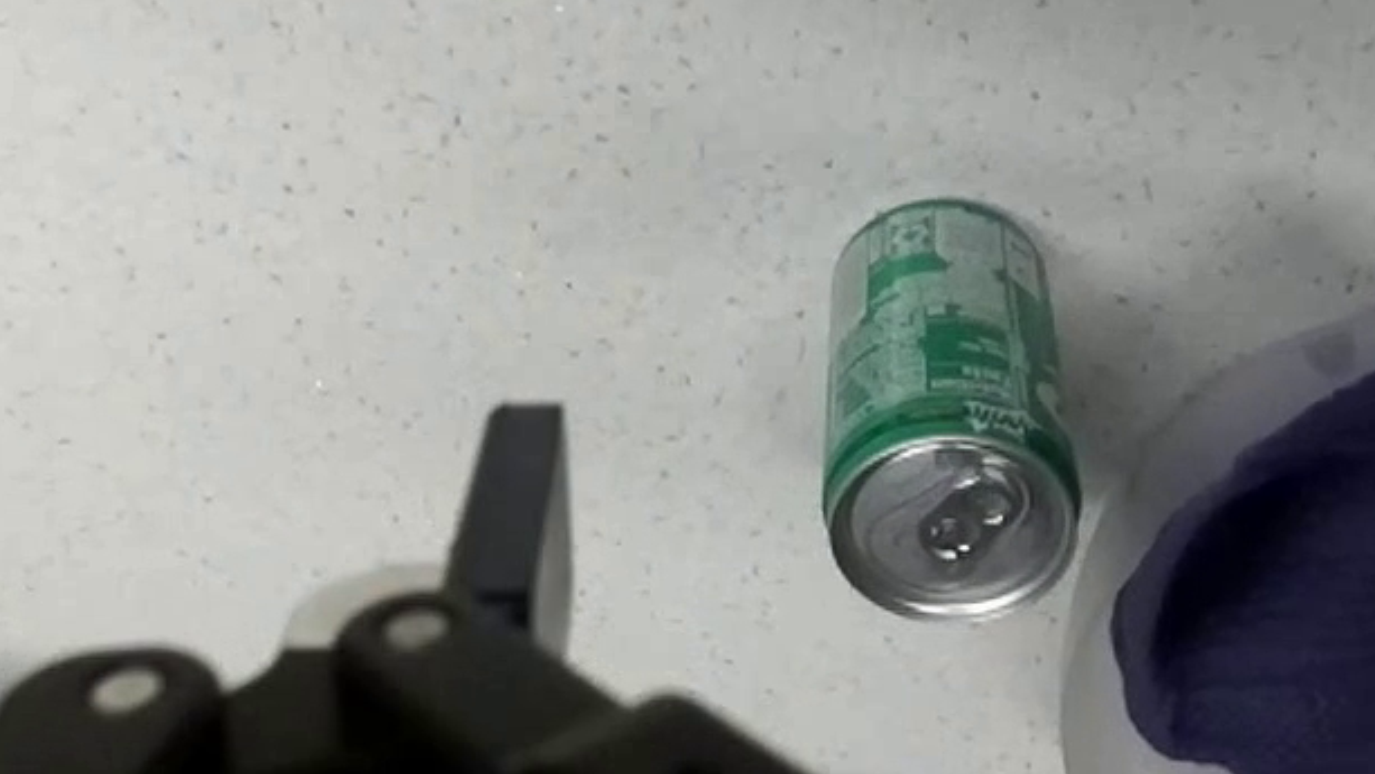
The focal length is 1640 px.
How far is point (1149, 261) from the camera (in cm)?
42.8
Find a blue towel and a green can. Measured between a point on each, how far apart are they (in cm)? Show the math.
Blue towel: at (1308, 667), depth ~ 39.1 cm
Green can: at (949, 454), depth ~ 34.9 cm
Difference across the image ~ 10.7 cm
Depth difference = 39.1 - 34.9 = 4.2 cm
Distance = sqrt(difference across the image**2 + depth difference**2) = sqrt(10.7**2 + 4.2**2) = 11.5 cm
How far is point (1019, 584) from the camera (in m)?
0.360
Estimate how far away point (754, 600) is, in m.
0.503
